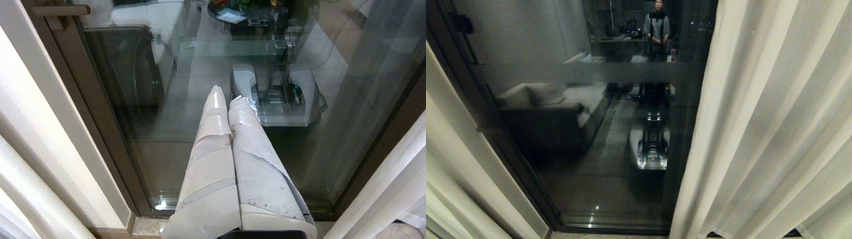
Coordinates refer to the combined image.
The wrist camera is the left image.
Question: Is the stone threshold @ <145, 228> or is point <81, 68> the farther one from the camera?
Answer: the stone threshold @ <145, 228>

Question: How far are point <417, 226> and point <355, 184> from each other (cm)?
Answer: Best guess: 48.3 centimeters.

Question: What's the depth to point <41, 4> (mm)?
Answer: I'd say 517 millimeters.

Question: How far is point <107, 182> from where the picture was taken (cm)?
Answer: Its depth is about 91.2 centimeters.

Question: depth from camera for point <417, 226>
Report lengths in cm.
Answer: Looks like 110.1 centimeters.

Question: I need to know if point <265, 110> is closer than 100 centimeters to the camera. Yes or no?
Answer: Yes.

